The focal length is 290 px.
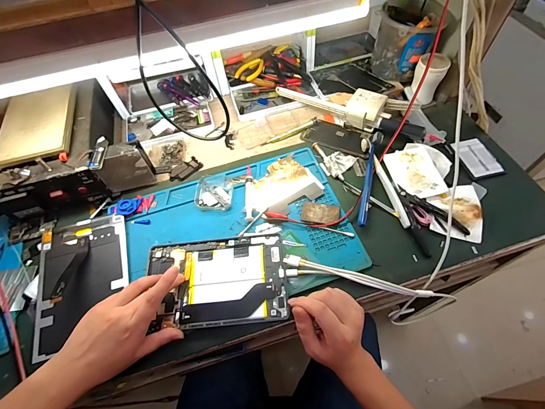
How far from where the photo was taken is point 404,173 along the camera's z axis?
0.499m

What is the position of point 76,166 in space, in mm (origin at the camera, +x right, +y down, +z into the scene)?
(-310, -60, 456)

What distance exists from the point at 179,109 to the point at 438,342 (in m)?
1.135

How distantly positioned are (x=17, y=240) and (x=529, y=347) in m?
1.525

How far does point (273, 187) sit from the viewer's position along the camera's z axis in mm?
503

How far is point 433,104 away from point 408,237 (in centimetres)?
32.2

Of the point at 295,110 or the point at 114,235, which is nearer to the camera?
the point at 114,235

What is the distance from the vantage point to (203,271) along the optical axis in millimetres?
427

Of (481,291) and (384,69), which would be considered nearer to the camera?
(384,69)

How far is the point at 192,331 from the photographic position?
0.386 meters

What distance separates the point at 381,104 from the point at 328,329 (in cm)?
40.9

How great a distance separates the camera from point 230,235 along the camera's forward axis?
46.2cm

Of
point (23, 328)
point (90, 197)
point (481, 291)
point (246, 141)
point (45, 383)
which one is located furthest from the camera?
point (481, 291)

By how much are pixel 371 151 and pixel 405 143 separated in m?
0.073

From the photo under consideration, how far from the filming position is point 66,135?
0.470m

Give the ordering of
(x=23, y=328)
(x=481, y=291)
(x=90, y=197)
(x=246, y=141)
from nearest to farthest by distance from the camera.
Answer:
(x=23, y=328) < (x=90, y=197) < (x=246, y=141) < (x=481, y=291)

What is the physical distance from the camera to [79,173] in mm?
449

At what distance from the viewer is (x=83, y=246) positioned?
0.448 meters

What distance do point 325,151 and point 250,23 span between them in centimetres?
25.6

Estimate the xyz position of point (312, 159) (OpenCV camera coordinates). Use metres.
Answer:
(0.074, -0.084, 0.533)

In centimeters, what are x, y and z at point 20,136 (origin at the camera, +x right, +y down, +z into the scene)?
(-41.5, -11.1, 47.3)

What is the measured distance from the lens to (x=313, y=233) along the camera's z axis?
0.456 metres
